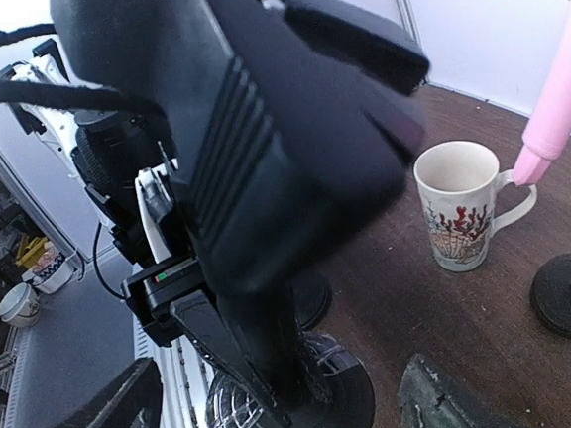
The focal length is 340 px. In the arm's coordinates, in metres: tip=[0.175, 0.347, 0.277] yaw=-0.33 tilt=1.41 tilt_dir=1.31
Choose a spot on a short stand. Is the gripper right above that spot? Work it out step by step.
Short stand: at (559, 298)
Where the gripper would land: below the image
Gap right in the image ≈ 0.229 m
Gap up in the image ≈ 0.111 m
Image right, in the arm's axes = (cos(yaw), sin(yaw)) = (cos(-0.33), sin(-0.33)) = (0.946, -0.324)
Image up, in the arm's axes = (-sin(yaw), cos(yaw)) = (0.324, 0.946)
Move = gap right · image right + gap up · image up = 0.229 · (0.946, -0.324) + 0.111 · (0.324, 0.946) = (0.253, 0.031) m
Goal = tip + move = (0.175, 0.347) + (0.253, 0.031) = (0.428, 0.378) m
Distance to move = √(0.253² + 0.031²) = 0.255 m
Lined up (within 0.02 m)? 0.255 ≥ 0.02, so no
